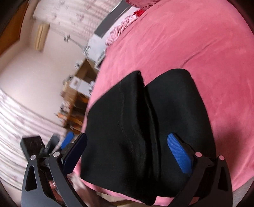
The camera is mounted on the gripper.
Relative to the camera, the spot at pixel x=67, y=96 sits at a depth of 147 cm.
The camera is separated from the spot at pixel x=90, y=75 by 213 cm.
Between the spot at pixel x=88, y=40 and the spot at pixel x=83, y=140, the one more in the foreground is the spot at pixel x=83, y=140.
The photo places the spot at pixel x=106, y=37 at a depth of 136 cm.
